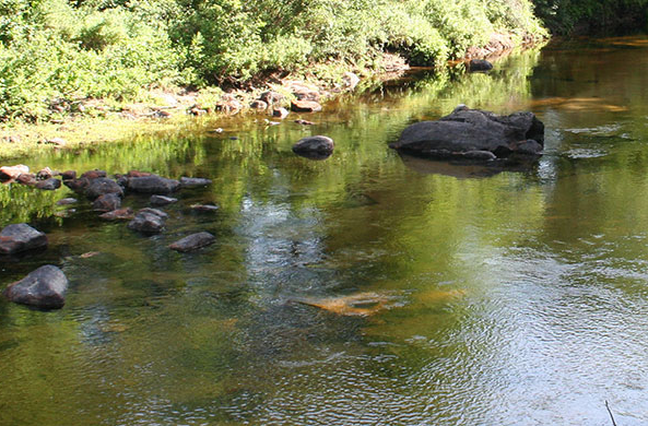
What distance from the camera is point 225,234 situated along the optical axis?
1254 cm

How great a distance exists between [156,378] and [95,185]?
6.52 metres

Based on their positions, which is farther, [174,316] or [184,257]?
[184,257]

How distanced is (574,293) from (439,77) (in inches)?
687

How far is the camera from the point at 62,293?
10.5 m

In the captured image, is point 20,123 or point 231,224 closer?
point 231,224

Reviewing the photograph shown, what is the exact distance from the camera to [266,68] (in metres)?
23.9

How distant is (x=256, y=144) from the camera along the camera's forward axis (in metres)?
18.1

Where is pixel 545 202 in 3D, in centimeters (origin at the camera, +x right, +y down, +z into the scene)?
(317, -13, 1350)

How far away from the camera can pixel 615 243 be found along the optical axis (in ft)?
37.5

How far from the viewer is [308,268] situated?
11.1 meters

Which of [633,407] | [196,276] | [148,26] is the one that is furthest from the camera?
[148,26]

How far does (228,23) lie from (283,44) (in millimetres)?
1376

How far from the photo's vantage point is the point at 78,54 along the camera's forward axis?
20.2 m

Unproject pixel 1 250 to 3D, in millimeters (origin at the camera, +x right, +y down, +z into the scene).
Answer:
(-3679, 396, 11944)

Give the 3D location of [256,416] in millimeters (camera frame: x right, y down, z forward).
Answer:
(-492, 1555, 7783)

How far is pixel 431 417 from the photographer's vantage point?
7.62 meters

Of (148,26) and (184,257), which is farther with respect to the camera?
(148,26)

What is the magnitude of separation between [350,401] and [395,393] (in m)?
0.38

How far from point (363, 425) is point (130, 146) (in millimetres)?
11259

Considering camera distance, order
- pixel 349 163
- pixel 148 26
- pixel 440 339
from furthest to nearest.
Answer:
pixel 148 26 > pixel 349 163 > pixel 440 339

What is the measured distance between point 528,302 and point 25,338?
4807 millimetres

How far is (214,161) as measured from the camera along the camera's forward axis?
1673 cm
